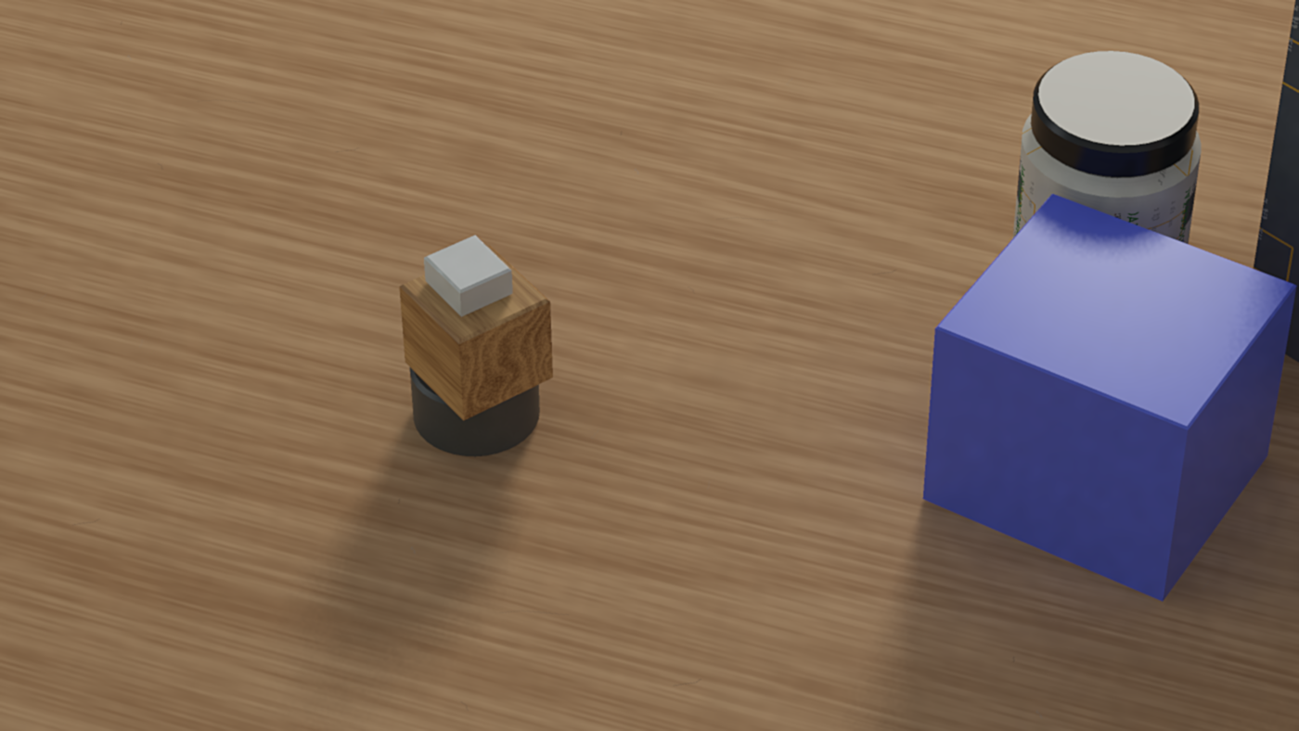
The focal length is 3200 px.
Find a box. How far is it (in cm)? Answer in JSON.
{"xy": [1105, 393], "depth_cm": 106.2}
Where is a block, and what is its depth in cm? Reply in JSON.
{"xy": [468, 275], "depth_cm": 111.6}
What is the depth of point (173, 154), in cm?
129.4
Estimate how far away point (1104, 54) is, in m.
1.167
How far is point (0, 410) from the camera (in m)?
1.181
